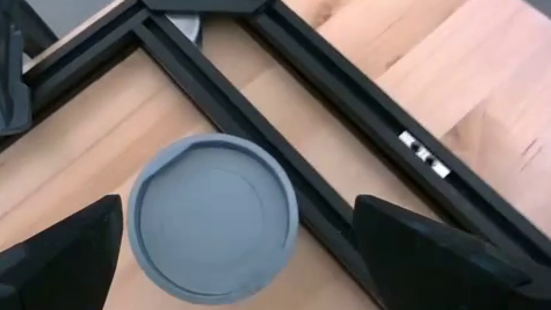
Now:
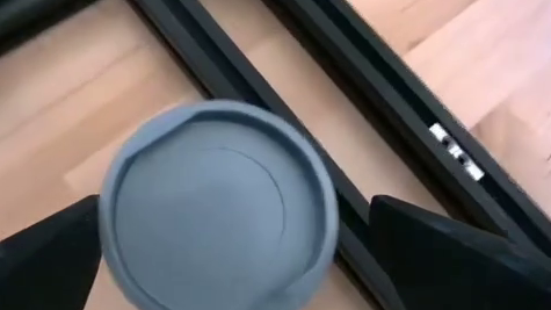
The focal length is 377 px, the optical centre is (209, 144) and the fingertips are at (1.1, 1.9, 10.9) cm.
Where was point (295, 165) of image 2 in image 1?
[270, 178]
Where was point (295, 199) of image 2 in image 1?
[271, 204]
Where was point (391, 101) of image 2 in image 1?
[364, 116]
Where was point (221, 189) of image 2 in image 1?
[217, 197]
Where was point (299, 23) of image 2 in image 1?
[286, 59]
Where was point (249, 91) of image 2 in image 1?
[246, 118]
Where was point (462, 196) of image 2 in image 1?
[433, 193]
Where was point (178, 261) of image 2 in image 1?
[187, 252]
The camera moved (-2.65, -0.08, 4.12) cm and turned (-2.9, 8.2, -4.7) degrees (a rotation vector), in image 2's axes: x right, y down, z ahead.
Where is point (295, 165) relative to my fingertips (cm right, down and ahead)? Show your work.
Same point in image 1: (270, 178)
Lens distortion: small
With the camera's turn undone = (270, 178) rotated by (2.9, -8.2, 4.7) degrees = (213, 161)
Shift in x = 213 - 295 = -82 px
Pixels from centre = 213 - 209 = 4 px
Depth = (focal length * move right - pixels from centre * move ahead) / shift = (377 * (-2.65) - 4 * 4.12) / (-82) = (-999.05 - 16.48) / (-82) = -1015.53 / (-82) = 12.4 cm
Right of the camera = (x - centre x) * depth / focal length = (295 - 209) * 12.4 / 377 = 2.8 cm
Down from the camera = (y - centre y) * depth / focal length = (165 - 144) * 12.4 / 377 = 0.7 cm
Offset = (right, down, depth) - fingertips = (2.8, 0.7, 12.4) - (1.1, 1.9, 10.9) = (1.7, -1.2, 1.5) cm
If I closed now, would that point be between the fingertips? no
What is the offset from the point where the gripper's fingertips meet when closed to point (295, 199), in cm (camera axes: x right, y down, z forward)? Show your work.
Same point in image 1: (271, 204)
Lens distortion: small
With the camera's turn undone = (271, 204) rotated by (2.9, -8.2, 4.7) degrees = (212, 187)
Shift in x = 212 - 295 = -83 px
Pixels from centre = 212 - 209 = 3 px
Depth = (focal length * move right - pixels from centre * move ahead) / shift = (377 * (-2.65) - 3 * 4.12) / (-83) = (-999.05 - 12.36) / (-83) = -1011.41 / (-83) = 12.2 cm
Right of the camera = (x - centre x) * depth / focal length = (295 - 209) * 12.2 / 377 = 2.8 cm
Down from the camera = (y - centre y) * depth / focal length = (199 - 144) * 12.2 / 377 = 1.8 cm
Offset = (right, down, depth) - fingertips = (2.8, 1.8, 12.2) - (1.1, 1.9, 10.9) = (1.7, -0.1, 1.3) cm
If I closed now, would that point be between the fingertips? maybe
